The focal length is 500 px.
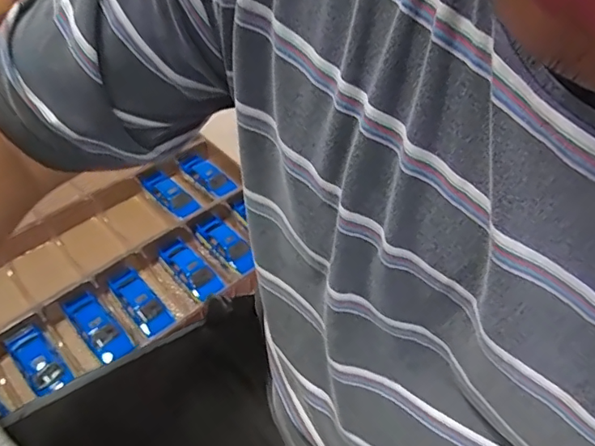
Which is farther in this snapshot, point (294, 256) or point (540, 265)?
point (294, 256)

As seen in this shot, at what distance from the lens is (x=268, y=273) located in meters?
0.339

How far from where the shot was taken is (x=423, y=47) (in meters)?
0.210

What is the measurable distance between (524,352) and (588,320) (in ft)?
0.104

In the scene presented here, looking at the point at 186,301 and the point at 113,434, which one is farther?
the point at 186,301

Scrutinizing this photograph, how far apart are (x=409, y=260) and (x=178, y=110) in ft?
0.551

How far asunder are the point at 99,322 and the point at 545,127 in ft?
2.121

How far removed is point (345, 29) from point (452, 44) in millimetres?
49

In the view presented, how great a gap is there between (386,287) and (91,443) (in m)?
0.305

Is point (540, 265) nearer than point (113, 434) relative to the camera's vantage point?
Yes

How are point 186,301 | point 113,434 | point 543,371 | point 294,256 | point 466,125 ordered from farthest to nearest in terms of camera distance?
point 186,301 > point 113,434 > point 294,256 > point 543,371 > point 466,125

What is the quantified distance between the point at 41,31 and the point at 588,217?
11.30 inches

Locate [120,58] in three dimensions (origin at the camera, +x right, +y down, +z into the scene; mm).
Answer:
(-96, -89, 274)

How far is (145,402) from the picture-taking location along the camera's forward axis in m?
0.449

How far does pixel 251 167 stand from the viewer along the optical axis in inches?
11.42

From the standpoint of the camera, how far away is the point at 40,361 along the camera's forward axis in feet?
2.146

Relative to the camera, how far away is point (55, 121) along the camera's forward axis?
0.287 meters

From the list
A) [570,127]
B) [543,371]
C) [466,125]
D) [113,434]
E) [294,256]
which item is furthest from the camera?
[113,434]

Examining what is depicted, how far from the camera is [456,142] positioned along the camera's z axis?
0.212 meters

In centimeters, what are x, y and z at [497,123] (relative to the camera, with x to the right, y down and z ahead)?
(7.6, -3.8, 19.4)

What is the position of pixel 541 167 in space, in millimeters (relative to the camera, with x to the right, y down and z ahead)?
(94, -21, 194)

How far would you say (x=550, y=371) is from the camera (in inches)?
8.92

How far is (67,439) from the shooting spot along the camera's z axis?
0.425m
